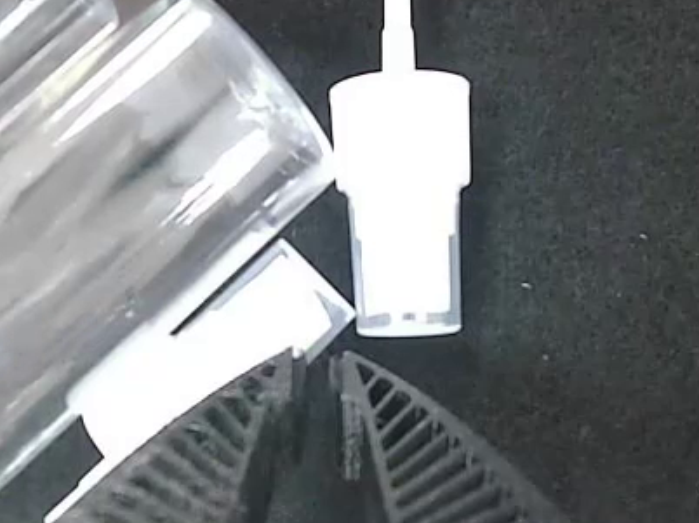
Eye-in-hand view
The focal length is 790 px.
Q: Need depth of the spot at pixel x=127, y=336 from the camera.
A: Roughly 136 millimetres.
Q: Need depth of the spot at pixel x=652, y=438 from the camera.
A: Roughly 139 millimetres.
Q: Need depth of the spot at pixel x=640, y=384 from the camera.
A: Roughly 140 millimetres.
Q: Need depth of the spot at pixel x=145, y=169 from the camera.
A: Roughly 135 millimetres.
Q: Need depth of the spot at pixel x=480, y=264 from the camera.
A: Roughly 142 millimetres.
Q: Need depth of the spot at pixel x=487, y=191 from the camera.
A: Roughly 143 millimetres.
